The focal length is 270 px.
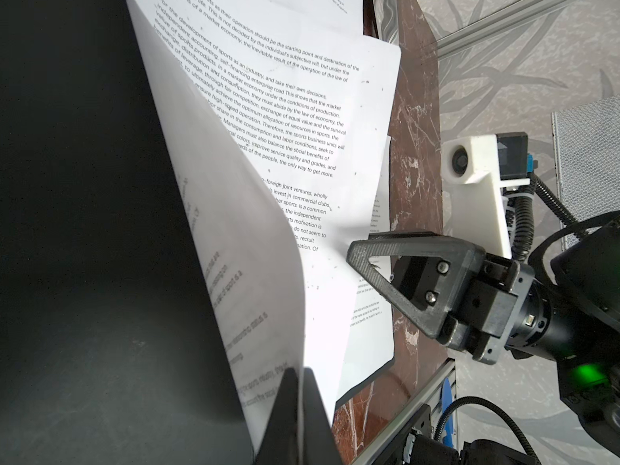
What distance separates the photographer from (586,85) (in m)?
0.542

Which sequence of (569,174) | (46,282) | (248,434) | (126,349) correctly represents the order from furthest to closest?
(569,174), (248,434), (126,349), (46,282)

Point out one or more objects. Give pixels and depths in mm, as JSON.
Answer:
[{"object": "flat sheet", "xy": [311, 97], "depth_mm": 220}]

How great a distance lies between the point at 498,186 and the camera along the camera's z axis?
187 millimetres

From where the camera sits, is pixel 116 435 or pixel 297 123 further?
pixel 297 123

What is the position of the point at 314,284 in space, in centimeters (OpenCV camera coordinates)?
(0.3, 3.7, 20.2)

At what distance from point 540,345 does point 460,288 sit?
0.291 ft

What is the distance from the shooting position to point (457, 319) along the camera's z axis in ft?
0.603

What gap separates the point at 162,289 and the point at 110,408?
58 millimetres

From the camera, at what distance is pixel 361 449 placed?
1.027 feet

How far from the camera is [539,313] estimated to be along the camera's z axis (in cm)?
20.2

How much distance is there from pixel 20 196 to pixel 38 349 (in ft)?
0.204

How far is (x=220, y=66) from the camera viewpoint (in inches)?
7.14

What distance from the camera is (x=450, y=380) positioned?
0.597 m

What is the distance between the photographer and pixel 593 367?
0.203 metres

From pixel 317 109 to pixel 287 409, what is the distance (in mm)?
204

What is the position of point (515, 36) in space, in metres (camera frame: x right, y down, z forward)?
(0.458, -0.410, 0.613)

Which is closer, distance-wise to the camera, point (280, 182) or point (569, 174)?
point (280, 182)
